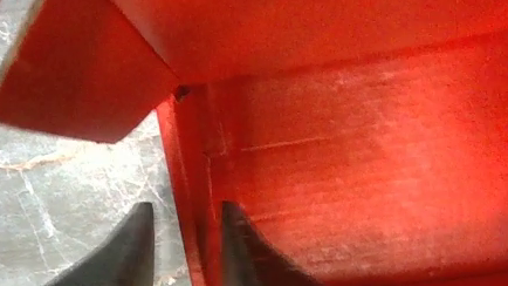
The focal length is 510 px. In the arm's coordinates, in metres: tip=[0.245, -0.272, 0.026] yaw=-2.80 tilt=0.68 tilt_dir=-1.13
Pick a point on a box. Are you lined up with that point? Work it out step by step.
Box: at (386, 152)
Going straight down, the gripper lands at: (186, 214)
Offset right in the image ~ 0.061 m
Offset up in the image ~ 0.017 m
Image right, in the arm's axes = (cos(yaw), sin(yaw)) = (cos(-2.80), sin(-2.80)) = (-0.942, -0.335)
Image up, in the arm's axes = (-sin(yaw), cos(yaw)) = (0.335, -0.942)
Move = offset right * image right + offset up * image up = 0.061 * (-0.942, -0.335) + 0.017 * (0.335, -0.942) = (-0.052, -0.036) m
Target = tip + move = (0.245, -0.272) + (-0.052, -0.036) = (0.193, -0.308) m
Length of the move = sqrt((-0.052)**2 + (-0.036)**2) = 0.063 m
Lined up (within 0.02 m)? 0.063 >= 0.02, so no
